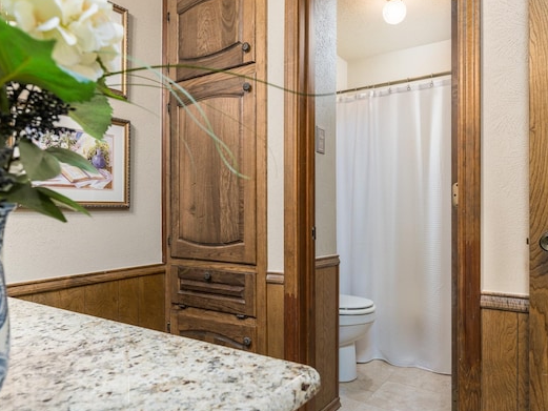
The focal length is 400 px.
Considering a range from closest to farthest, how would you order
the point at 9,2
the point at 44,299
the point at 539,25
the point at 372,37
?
the point at 9,2 < the point at 539,25 < the point at 44,299 < the point at 372,37

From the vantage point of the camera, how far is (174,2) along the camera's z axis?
223cm

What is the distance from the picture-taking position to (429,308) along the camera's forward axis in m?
2.67

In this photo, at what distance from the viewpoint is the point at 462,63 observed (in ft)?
4.22

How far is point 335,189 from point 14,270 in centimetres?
152

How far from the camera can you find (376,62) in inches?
133

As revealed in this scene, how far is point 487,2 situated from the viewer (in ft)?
4.15

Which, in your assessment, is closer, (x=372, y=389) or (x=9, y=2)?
(x=9, y=2)

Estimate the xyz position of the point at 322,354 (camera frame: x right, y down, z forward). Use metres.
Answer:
(0.25, 0.76, 2.01)

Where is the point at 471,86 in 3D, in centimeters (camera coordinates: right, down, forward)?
(64, -39, 127)

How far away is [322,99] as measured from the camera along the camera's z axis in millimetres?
2007

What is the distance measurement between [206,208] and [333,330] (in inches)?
36.7

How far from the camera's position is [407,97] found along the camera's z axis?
278cm

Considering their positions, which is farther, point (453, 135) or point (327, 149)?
point (327, 149)

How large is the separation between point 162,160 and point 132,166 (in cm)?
18

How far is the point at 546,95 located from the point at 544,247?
1.46 feet

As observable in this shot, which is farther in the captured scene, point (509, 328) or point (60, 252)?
point (60, 252)

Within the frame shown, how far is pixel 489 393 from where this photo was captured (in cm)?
123

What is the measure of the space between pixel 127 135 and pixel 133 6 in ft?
2.19

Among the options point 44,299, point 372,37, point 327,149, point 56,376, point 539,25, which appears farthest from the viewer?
point 372,37

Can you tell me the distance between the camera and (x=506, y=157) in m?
1.22

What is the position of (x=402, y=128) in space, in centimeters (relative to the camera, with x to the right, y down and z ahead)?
(92, -55, 281)

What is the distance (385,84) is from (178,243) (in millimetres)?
1859
